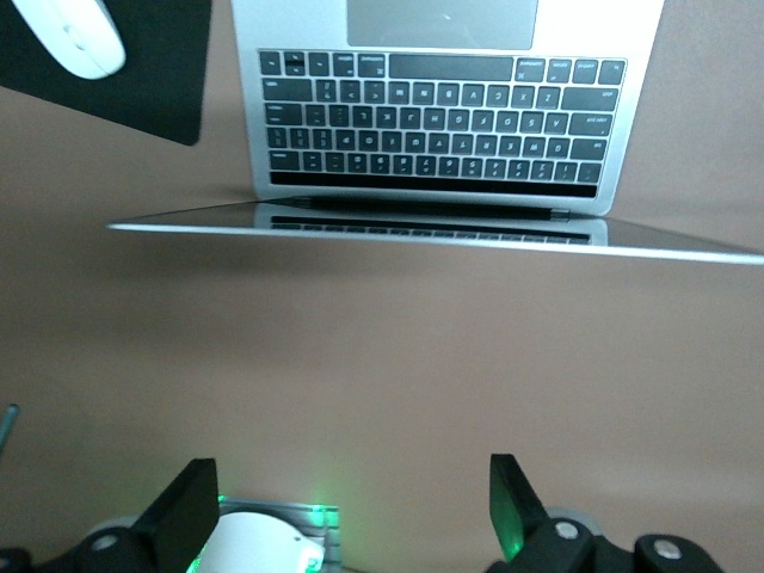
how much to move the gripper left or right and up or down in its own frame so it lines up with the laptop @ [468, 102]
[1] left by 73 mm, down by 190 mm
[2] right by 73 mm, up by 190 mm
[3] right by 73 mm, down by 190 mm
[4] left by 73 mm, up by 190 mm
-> [2] right by 73 mm, up by 190 mm
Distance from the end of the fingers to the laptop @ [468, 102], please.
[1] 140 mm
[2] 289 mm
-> [2] 289 mm
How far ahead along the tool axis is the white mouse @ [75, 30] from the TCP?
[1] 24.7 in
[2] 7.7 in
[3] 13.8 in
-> [2] 7.7 in
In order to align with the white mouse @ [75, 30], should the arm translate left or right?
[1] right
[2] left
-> [2] left
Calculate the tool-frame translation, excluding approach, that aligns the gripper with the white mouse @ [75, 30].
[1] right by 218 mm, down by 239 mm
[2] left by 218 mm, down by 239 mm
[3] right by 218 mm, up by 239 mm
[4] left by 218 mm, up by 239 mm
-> [4] left by 218 mm, up by 239 mm
